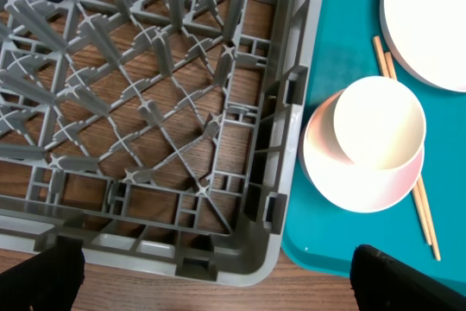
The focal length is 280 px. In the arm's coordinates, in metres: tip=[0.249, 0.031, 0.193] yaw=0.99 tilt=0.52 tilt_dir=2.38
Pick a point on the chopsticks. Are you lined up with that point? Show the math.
Chopsticks: pixel (420, 207)
Spot straight below the gripper: (197, 198)
Error right in the picture ≈ 0.249 m
Error up in the picture ≈ -0.010 m
Picture right, in the arm's axes = (cos(yaw), sin(yaw)) = (cos(0.99), sin(0.99)) = (0.549, 0.836)
Picture up, in the arm's axes = (-sin(yaw), cos(yaw)) = (-0.836, 0.549)
Move = error right × picture right + error up × picture up = 0.249 × (0.549, 0.836) + (-0.010) × (-0.836, 0.549) = (0.145, 0.203) m
Target = tip + move = (0.249, 0.031) + (0.145, 0.203) = (0.394, 0.234) m
Distance to move = √(0.145² + 0.203²) = 0.249 m
Lined up (within 0.02 m)? 0.249 ≥ 0.02, so no
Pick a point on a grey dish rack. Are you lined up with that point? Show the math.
Grey dish rack: pixel (157, 130)
Spot straight below the gripper: (197, 198)
Error right in the picture ≈ -0.042 m
Error up in the picture ≈ 0.070 m
Picture right, in the arm's axes = (cos(yaw), sin(yaw)) = (cos(0.99), sin(0.99)) = (0.549, 0.836)
Picture up, in the arm's axes = (-sin(yaw), cos(yaw)) = (-0.836, 0.549)
Move = error right × picture right + error up × picture up = -0.042 × (0.549, 0.836) + 0.070 × (-0.836, 0.549) = (-0.082, 0.003) m
Target = tip + move = (0.249, 0.031) + (-0.082, 0.003) = (0.167, 0.034) m
Distance to move = √((-0.082)² + 0.003²) = 0.082 m
Lined up (within 0.02 m)? 0.082 ≥ 0.02, so no
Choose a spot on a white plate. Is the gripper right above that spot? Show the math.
White plate: pixel (441, 43)
Spot straight below the gripper: (197, 198)
Error right in the picture ≈ 0.274 m
Error up in the picture ≈ 0.178 m
Picture right, in the arm's axes = (cos(yaw), sin(yaw)) = (cos(0.99), sin(0.99)) = (0.549, 0.836)
Picture up, in the arm's axes = (-sin(yaw), cos(yaw)) = (-0.836, 0.549)
Move = error right × picture right + error up × picture up = 0.274 × (0.549, 0.836) + 0.178 × (-0.836, 0.549) = (0.002, 0.327) m
Target = tip + move = (0.249, 0.031) + (0.002, 0.327) = (0.251, 0.358) m
Distance to move = √(0.002² + 0.327²) = 0.327 m
Lined up (within 0.02 m)? 0.327 ≥ 0.02, so no
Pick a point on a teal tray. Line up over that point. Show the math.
Teal tray: pixel (338, 52)
Spot straight below the gripper: (197, 198)
Error right in the picture ≈ 0.155 m
Error up in the picture ≈ 0.163 m
Picture right, in the arm's axes = (cos(yaw), sin(yaw)) = (cos(0.99), sin(0.99)) = (0.549, 0.836)
Picture up, in the arm's axes = (-sin(yaw), cos(yaw)) = (-0.836, 0.549)
Move = error right × picture right + error up × picture up = 0.155 × (0.549, 0.836) + 0.163 × (-0.836, 0.549) = (-0.051, 0.219) m
Target = tip + move = (0.249, 0.031) + (-0.051, 0.219) = (0.198, 0.250) m
Distance to move = √((-0.051)² + 0.219²) = 0.225 m
Already lined up (within 0.02 m)? 0.225 ≥ 0.02, so no
